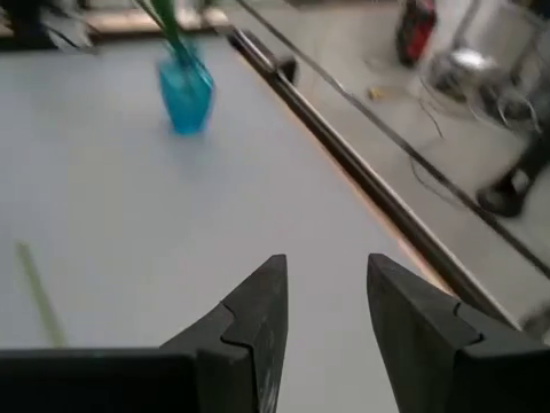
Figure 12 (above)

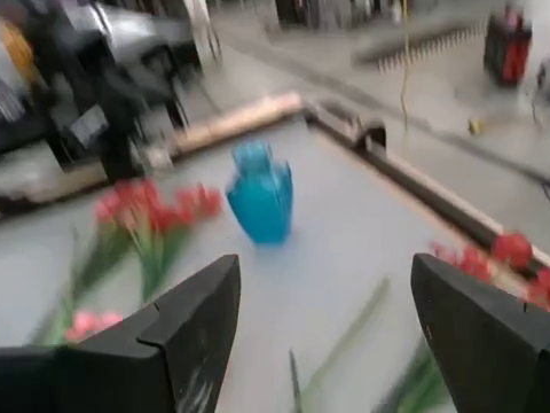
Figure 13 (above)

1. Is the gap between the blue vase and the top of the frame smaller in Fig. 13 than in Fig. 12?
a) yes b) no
b) no
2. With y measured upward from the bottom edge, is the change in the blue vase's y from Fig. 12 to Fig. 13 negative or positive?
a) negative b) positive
a) negative
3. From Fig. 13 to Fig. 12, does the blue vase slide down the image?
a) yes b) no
b) no
